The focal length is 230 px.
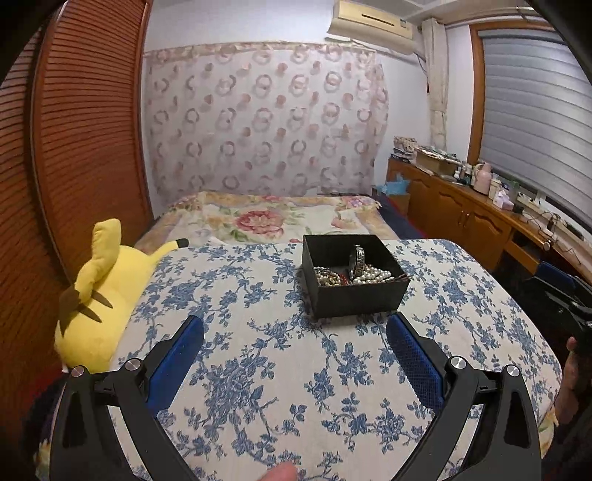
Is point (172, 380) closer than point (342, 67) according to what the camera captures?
Yes

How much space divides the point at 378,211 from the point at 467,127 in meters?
1.342

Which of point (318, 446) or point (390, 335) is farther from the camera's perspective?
point (318, 446)

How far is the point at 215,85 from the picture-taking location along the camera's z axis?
1.523 meters

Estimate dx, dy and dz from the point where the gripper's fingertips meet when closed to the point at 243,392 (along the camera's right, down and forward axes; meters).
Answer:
(-0.054, 0.110, 0.068)

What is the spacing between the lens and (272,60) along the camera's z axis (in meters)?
1.483

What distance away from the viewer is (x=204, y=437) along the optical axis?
14.8cm

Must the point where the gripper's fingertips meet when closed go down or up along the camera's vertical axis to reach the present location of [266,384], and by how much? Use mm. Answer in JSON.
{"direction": "down", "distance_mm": 104}

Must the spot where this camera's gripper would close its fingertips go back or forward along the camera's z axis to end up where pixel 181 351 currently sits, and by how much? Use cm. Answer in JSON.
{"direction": "back", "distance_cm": 4.9}

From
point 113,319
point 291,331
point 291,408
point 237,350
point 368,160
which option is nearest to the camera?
point 291,408

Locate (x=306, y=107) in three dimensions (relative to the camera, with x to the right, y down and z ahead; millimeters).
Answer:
(97, -1308, 1774)

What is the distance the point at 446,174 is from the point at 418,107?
0.975 metres

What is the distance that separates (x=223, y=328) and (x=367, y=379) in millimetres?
186

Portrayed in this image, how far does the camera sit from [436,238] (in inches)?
61.83

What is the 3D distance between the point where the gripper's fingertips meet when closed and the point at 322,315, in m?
0.169

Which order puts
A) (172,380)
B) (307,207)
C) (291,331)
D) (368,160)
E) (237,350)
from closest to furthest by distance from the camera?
(172,380) < (237,350) < (291,331) < (307,207) < (368,160)

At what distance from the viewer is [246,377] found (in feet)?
0.705

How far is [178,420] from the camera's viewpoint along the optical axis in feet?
0.515

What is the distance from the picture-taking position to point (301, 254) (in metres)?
0.383

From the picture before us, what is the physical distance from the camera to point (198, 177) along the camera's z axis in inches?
76.69

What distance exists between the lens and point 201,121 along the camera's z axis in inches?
66.06

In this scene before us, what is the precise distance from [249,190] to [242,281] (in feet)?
6.262

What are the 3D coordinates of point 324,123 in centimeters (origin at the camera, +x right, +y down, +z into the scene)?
(26.5, -119.5, 187.0)

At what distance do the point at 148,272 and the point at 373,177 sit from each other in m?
2.231

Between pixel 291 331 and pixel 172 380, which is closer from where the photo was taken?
pixel 172 380

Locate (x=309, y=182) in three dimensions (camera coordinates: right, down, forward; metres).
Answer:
(0.134, -0.680, 2.169)

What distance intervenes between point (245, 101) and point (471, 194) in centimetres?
197.0
